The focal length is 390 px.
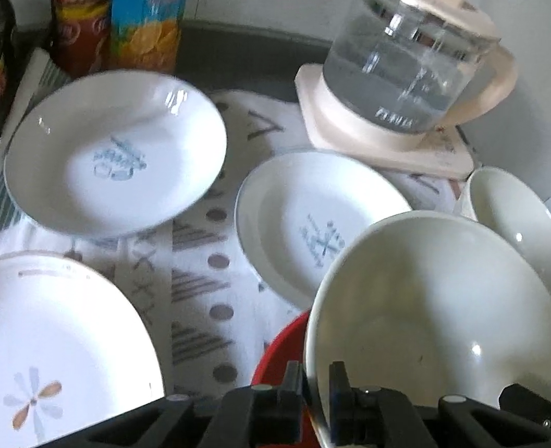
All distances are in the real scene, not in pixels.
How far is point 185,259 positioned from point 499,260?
22.4cm

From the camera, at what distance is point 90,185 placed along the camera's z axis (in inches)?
12.36

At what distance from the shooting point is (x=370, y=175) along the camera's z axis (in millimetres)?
368

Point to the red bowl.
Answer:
(280, 363)

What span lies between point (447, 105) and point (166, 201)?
11.52 inches

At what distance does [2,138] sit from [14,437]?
0.233 meters

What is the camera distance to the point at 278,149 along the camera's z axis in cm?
38.8

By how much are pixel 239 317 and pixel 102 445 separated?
222mm

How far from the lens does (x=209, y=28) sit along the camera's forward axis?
1.396 ft

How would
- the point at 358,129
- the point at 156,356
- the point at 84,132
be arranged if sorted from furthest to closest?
the point at 358,129 → the point at 84,132 → the point at 156,356

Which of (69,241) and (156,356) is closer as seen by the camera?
(156,356)

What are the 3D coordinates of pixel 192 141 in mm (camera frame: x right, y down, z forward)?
(-78, -78, 354)

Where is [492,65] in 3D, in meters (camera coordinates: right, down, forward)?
(0.231, -0.184, 0.358)

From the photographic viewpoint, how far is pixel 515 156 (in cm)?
71.8

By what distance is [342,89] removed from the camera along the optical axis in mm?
375

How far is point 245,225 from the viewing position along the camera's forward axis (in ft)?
0.990

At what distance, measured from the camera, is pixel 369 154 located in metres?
0.394

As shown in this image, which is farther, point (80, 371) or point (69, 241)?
point (69, 241)
